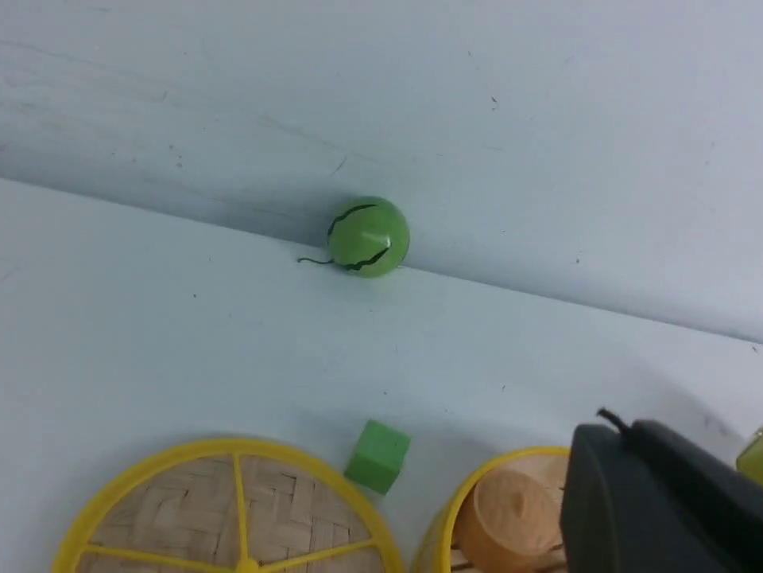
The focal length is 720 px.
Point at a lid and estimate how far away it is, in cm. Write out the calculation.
Position in the image: (199, 517)
Edge pixels: (87, 505), (371, 505)
Apparent size = 371 - 87 = 284 px
Physical size ≈ 19.3 cm
Depth = focal length * physical size / apparent size = 720 * 19.3 / 284 = 48.9 cm
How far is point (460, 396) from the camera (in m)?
0.630
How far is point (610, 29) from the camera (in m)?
0.571
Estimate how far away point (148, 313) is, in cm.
60.5
